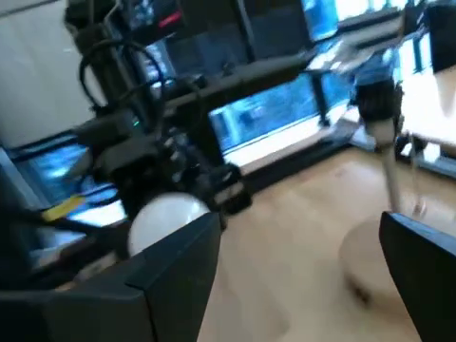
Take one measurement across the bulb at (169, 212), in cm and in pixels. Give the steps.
True size ≈ 5.3 cm
Endpoints: (128, 236), (195, 197)
Apparent size = sqrt((195 - 128)^2 + (236 - 197)^2) = 78 px
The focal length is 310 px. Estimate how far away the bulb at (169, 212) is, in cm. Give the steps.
Distance = focal length * true size / apparent size = 310 * 5.3 / 78 = 21.1 cm
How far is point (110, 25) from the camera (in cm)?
40.8
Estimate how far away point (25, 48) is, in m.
2.220
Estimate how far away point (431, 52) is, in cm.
127.4
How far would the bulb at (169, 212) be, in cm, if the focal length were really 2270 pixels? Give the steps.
Distance = focal length * true size / apparent size = 2270 * 5.3 / 78 = 154.2 cm
